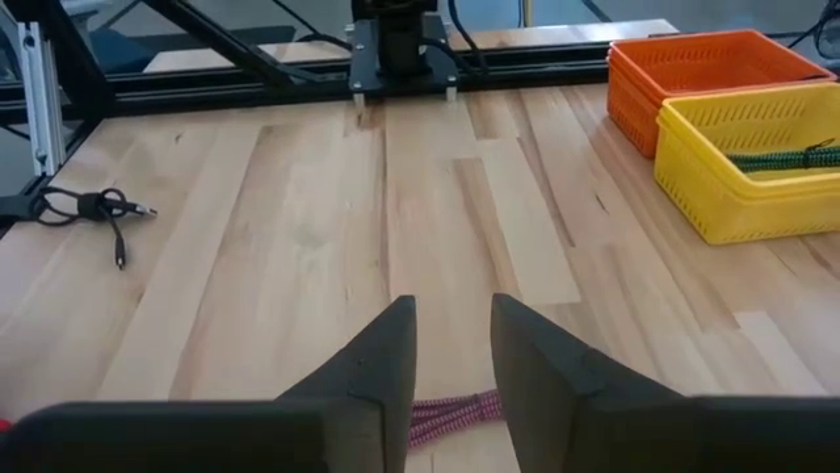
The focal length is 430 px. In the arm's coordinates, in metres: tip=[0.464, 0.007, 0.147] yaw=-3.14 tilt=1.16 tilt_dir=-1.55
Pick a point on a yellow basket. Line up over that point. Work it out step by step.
Yellow basket: at (742, 208)
Spot straight below the gripper: below the image
Gap right in the image ≈ 0.205 m
Gap up in the image ≈ 0.156 m
Image right, in the arm's axes = (cos(yaw), sin(yaw)) = (cos(-3.14), sin(-3.14)) = (-1.000, -0.002)
Image up, in the arm's axes = (-sin(yaw), cos(yaw)) = (0.002, -1.000)
Move = gap right × image right + gap up × image up = 0.205 × (-1.000, -0.002) + 0.156 × (0.002, -1.000) = (-0.205, -0.156) m
Target = tip + move = (0.464, 0.007) + (-0.205, -0.156) = (0.259, -0.149) m
Length of the move = √((-0.205)² + (-0.156)²) = 0.258 m
Lined up already (within 0.02 m)? 0.258 ≥ 0.02, so no
